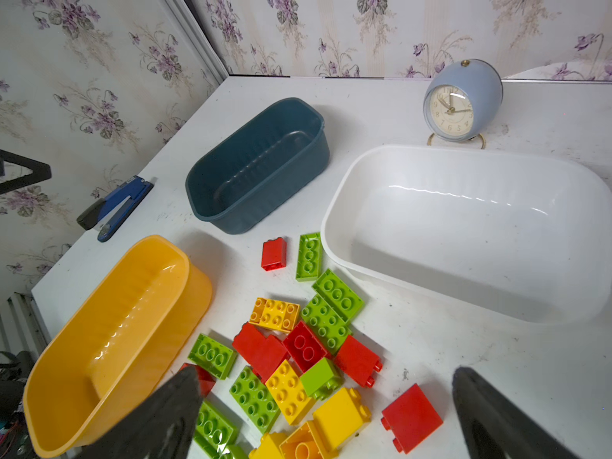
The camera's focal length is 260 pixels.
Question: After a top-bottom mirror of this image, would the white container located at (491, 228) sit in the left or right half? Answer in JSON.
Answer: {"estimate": "right"}

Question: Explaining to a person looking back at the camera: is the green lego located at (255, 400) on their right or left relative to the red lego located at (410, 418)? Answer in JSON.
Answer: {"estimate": "right"}

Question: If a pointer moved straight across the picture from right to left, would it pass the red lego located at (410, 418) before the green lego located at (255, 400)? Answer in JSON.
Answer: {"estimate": "yes"}

